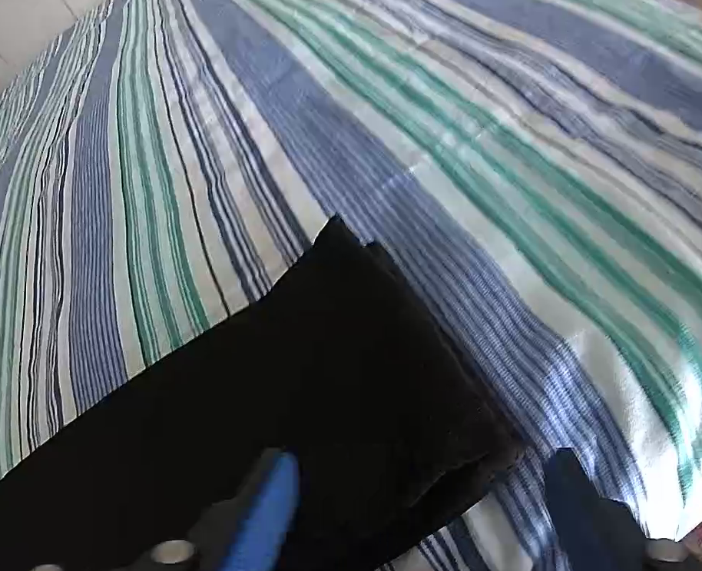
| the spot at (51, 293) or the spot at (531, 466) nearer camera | the spot at (531, 466) |
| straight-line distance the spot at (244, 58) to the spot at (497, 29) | 24.6 centimetres |
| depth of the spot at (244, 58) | 42.8 centimetres |
